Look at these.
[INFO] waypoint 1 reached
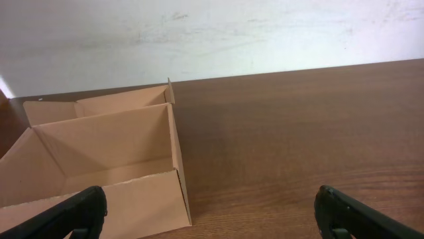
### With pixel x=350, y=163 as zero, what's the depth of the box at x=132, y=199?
-116 mm

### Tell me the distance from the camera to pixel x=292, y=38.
582 mm

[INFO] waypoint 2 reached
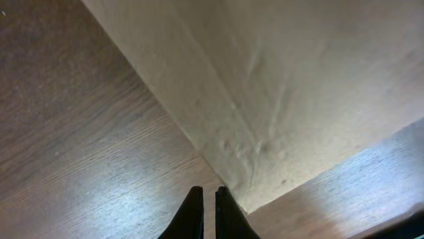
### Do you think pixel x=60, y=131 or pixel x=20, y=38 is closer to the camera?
pixel x=20, y=38

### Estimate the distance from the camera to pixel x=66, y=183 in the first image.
333 mm

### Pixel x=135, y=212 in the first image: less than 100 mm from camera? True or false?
false

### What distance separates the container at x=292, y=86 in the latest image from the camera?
192 mm

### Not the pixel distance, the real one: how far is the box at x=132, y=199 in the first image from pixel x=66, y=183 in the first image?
197 mm

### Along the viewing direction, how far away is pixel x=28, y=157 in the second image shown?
184 mm

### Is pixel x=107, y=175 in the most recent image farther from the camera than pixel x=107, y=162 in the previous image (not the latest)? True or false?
false

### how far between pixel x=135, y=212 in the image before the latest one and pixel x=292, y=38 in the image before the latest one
564 mm

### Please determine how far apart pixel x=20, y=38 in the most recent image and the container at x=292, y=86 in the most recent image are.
209 mm

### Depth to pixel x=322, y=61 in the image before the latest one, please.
622 mm

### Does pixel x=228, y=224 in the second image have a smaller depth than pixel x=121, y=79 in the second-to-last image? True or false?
true

